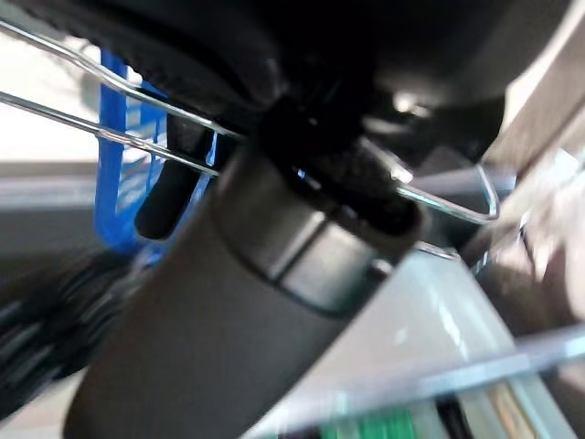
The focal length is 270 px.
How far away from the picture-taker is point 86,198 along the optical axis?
527mm

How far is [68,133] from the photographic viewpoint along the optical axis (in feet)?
1.809

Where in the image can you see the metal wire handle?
[448, 206]

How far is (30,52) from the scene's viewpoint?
0.448 meters
